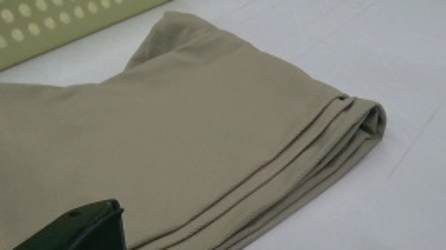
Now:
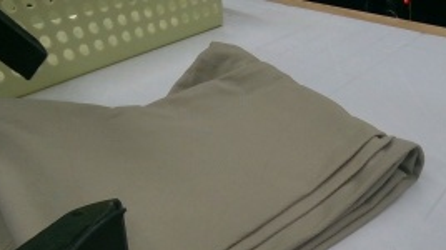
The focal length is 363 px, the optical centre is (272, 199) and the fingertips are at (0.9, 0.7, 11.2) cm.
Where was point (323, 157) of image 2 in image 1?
[284, 123]
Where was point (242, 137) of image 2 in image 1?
[201, 109]
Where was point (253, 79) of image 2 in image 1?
[212, 48]
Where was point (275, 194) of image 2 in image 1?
[236, 163]
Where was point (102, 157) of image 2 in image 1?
[53, 138]
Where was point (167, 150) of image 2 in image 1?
[123, 127]
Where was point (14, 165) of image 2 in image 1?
out of view
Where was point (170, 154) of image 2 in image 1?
[126, 130]
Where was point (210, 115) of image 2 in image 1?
[168, 89]
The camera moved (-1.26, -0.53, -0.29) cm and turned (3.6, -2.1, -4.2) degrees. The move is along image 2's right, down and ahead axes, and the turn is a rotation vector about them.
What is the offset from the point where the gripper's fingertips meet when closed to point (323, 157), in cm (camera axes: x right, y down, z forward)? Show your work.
Same point in image 1: (284, 123)
Lens distortion: small
Corrected for the turn = (284, 123) rotated by (-3.6, 2.1, 4.2) degrees = (302, 148)
Parallax in x = 302 - 323 = -21 px
Pixels from centre = 302 - 272 = 30 px
Depth = (focal length * move right - pixels from centre * move ahead) / parallax = (363 * (-1.26) - 30 * (-0.29)) / (-21) = (-457.38 - (-8.7)) / (-21) = -448.68 / (-21) = 21.4 cm
Right of the camera = (x - centre x) * depth / focal length = (323 - 272) * 21.4 / 363 = 3.0 cm
Down from the camera = (y - centre y) * depth / focal length = (157 - 199) * 21.4 / 363 = -2.5 cm
Offset = (right, down, depth) - fingertips = (3.0, -2.5, 21.4) - (0.9, 0.7, 11.2) = (2.1, -3.2, 10.2) cm
Is that point where the fingertips would close? no
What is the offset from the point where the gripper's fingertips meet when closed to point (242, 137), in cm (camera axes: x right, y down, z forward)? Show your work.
Same point in image 1: (201, 109)
Lens distortion: small
Corrected for the turn = (201, 109) rotated by (-3.6, 2.1, 4.2) degrees = (221, 129)
Parallax in x = 221 - 242 = -21 px
Pixels from centre = 221 - 272 = -51 px
Depth = (focal length * move right - pixels from centre * move ahead) / parallax = (363 * (-1.26) - (-51) * (-0.29)) / (-21) = (-457.38 - 14.79) / (-21) = -472.17 / (-21) = 22.5 cm
Right of the camera = (x - centre x) * depth / focal length = (242 - 272) * 22.5 / 363 = -1.9 cm
Down from the camera = (y - centre y) * depth / focal length = (137 - 199) * 22.5 / 363 = -3.8 cm
Offset = (right, down, depth) - fingertips = (-1.9, -3.8, 22.5) - (0.9, 0.7, 11.2) = (-2.8, -4.5, 11.3) cm
Is that point where the fingertips would close? no
